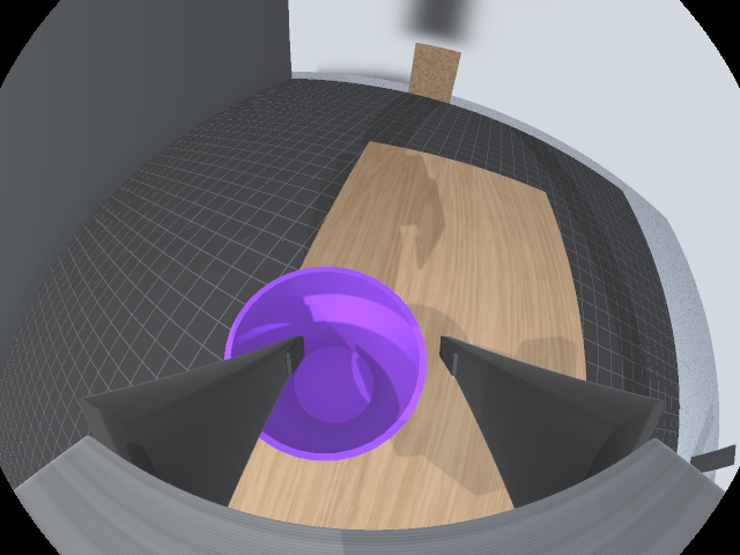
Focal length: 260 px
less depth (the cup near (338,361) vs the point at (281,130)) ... cup near (338,361)
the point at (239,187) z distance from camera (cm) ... 27.7
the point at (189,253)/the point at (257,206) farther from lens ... point at (257,206)
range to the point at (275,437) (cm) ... 8.1
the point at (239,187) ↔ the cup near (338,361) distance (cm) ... 24.1
